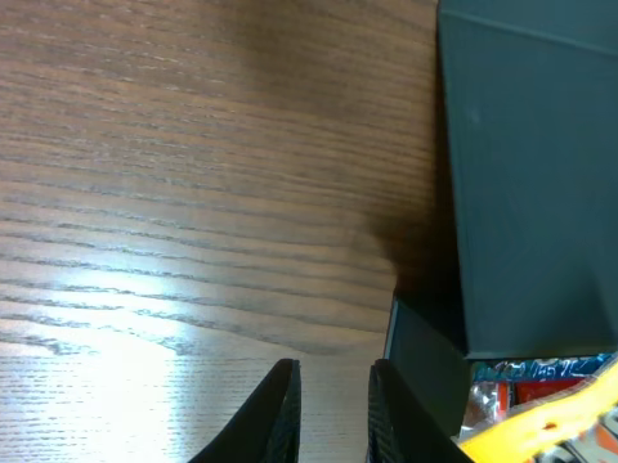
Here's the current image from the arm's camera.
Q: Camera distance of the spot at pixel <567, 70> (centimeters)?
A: 24 cm.
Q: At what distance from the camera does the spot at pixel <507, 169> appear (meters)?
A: 0.21 m.
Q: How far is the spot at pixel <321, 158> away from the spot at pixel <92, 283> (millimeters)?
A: 135 mm.
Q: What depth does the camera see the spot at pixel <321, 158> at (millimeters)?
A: 228 mm.
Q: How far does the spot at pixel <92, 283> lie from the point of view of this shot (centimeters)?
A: 22 cm.
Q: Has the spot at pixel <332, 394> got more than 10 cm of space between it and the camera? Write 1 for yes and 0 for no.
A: 1
